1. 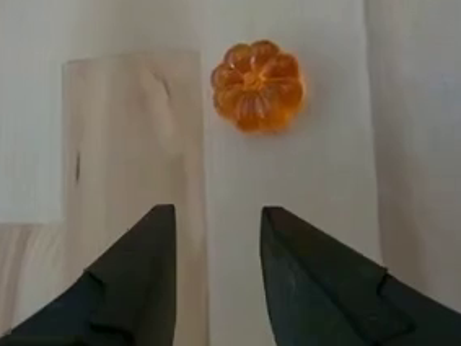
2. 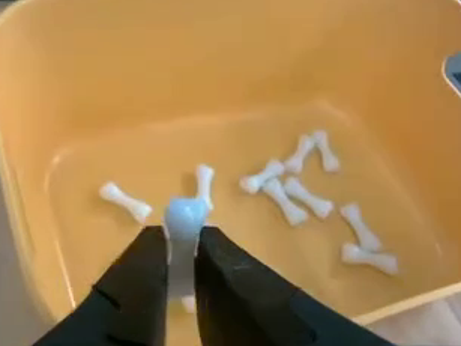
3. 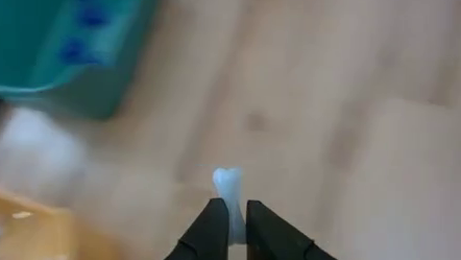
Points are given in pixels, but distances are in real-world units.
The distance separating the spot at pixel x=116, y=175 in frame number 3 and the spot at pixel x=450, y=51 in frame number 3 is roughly 27.8 centimetres.
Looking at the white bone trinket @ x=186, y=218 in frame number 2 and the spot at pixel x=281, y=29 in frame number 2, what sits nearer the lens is the white bone trinket @ x=186, y=218 in frame number 2.
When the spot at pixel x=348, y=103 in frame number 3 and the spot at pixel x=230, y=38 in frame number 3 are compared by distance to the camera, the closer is the spot at pixel x=348, y=103 in frame number 3.
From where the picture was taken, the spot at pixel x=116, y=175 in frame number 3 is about 28.5 centimetres away.
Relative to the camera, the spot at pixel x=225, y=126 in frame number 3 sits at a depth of 28.0 centimetres.
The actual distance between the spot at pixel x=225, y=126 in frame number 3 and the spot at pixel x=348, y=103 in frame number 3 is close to 9.5 centimetres.
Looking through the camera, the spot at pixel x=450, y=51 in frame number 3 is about 26.2 centimetres away.
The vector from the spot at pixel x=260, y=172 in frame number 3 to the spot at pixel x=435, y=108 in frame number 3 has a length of 13.1 centimetres.
